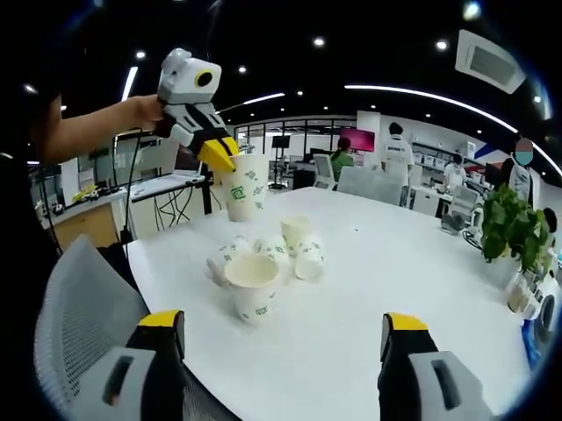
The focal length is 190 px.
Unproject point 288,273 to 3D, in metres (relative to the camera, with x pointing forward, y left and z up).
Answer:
(0.377, -0.015, -0.100)

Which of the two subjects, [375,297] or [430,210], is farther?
[430,210]

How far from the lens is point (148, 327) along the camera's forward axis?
6.8cm

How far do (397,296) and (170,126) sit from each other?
18.79 inches

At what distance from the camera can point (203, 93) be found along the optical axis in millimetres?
192

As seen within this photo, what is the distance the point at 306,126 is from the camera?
16.318 ft

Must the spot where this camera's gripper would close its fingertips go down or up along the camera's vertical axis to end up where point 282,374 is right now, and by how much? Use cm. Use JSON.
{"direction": "down", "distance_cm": 13.0}

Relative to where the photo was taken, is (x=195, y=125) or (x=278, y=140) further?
(x=278, y=140)

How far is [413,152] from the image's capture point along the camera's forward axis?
349.9cm

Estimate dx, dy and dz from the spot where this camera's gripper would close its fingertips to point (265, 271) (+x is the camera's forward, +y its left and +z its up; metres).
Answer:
(0.116, 0.032, -0.007)

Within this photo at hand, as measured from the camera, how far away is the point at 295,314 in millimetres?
275

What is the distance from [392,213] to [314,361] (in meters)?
0.873

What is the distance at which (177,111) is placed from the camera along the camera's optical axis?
177mm

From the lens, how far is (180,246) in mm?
458

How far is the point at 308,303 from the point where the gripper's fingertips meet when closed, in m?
0.192

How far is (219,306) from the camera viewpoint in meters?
0.281

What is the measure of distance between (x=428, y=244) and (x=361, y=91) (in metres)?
4.375

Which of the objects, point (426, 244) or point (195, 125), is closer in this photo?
point (195, 125)

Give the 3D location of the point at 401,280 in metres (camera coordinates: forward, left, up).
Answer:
(0.348, -0.277, -0.127)

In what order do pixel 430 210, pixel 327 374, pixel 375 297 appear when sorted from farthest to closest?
pixel 430 210
pixel 375 297
pixel 327 374

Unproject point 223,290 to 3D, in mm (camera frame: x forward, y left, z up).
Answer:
(318, 108, -122)

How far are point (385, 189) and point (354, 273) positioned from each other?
87.8 centimetres

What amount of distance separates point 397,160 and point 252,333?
2460 mm

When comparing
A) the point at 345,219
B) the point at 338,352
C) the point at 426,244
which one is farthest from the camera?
the point at 345,219

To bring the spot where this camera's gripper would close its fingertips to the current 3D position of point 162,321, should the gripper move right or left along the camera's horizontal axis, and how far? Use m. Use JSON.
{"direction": "left", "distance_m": 0.078}

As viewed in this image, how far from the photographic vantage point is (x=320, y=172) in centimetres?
232.7

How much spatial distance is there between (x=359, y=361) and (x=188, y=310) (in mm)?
277
